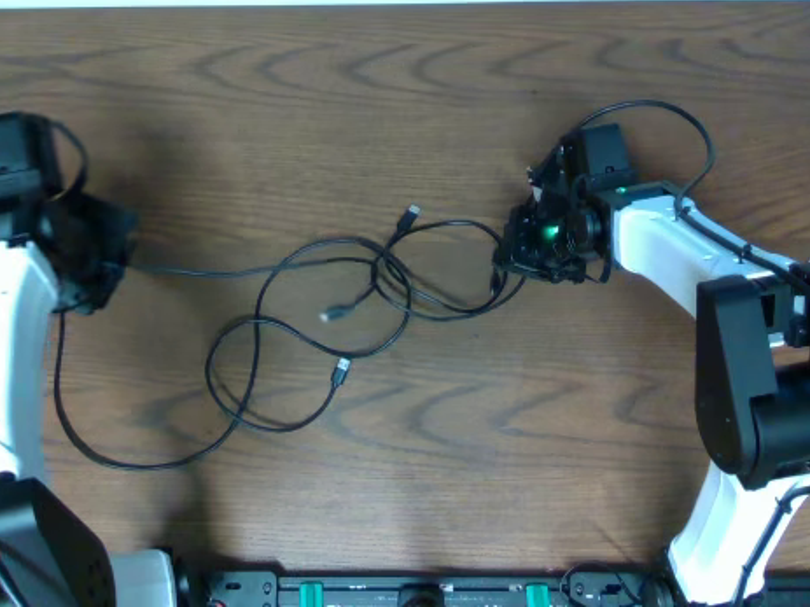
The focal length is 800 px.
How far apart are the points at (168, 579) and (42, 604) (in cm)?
26.9
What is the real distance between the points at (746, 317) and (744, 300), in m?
0.01
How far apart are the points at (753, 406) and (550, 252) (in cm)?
36.3
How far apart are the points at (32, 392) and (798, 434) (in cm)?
47.3
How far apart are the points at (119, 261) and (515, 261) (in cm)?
40.4
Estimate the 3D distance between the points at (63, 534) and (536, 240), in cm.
57.7
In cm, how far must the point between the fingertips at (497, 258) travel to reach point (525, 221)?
10.7
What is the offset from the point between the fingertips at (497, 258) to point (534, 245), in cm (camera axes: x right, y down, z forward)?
2.1, -0.9, -10.4
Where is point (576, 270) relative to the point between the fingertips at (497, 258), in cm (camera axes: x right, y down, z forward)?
7.4, 1.7, -7.6
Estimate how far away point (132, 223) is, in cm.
71.8
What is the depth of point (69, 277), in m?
0.67
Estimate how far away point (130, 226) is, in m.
0.72
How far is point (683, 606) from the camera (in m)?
0.68
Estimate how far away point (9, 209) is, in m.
0.54
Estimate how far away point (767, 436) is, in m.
0.49
